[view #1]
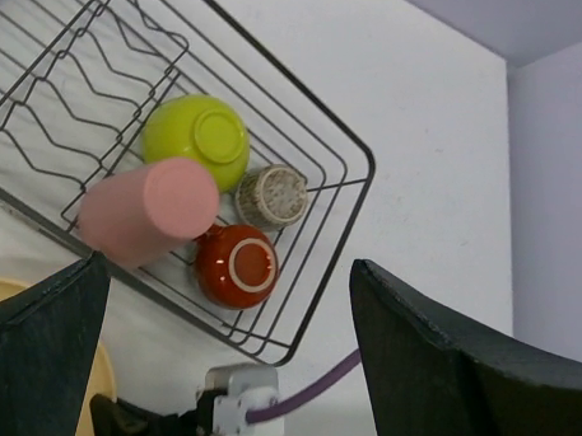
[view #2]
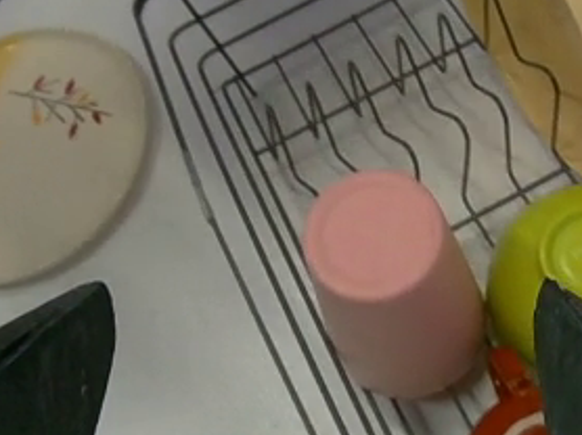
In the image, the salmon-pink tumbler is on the right.
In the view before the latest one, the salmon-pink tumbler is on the left.
